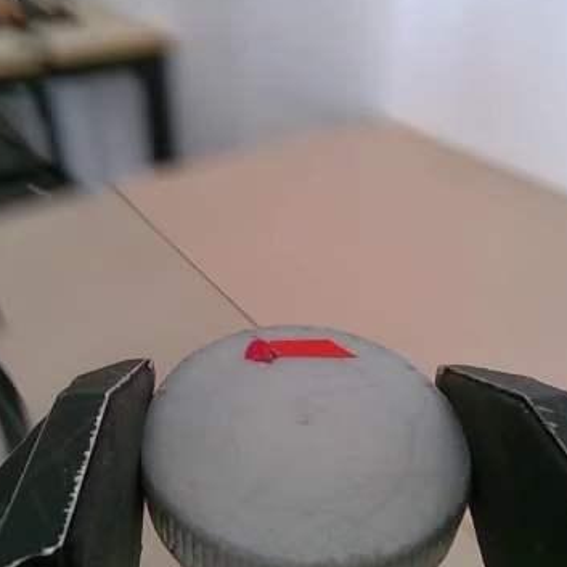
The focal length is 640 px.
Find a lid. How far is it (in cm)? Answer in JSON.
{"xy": [305, 461], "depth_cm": 8.4}
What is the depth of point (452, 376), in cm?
9.6
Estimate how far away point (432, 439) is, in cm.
8.8
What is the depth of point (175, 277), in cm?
55.6
